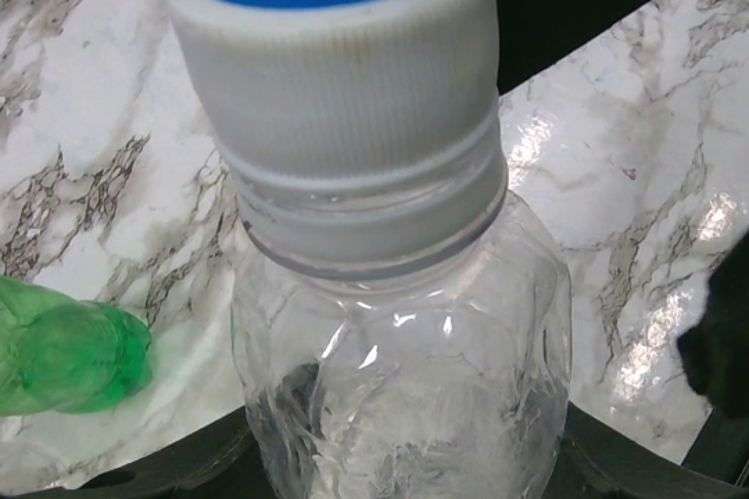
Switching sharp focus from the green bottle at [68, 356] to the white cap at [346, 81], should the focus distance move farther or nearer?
Nearer.
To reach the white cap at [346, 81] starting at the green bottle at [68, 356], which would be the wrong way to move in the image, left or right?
Left.
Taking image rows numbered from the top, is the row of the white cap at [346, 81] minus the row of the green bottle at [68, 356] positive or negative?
Negative.
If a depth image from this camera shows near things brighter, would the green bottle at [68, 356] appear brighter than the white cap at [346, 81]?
No.
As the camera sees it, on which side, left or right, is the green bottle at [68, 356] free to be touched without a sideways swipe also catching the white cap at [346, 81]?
Left.
